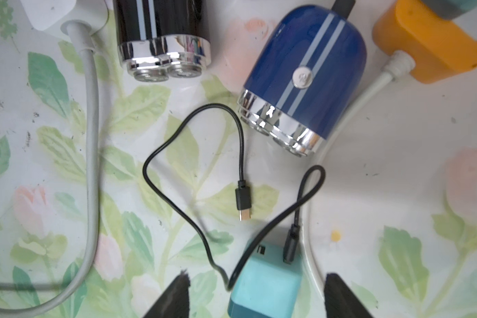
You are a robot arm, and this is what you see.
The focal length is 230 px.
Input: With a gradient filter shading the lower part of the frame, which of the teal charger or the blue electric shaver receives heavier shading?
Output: the teal charger
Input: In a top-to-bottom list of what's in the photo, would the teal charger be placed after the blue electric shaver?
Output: yes
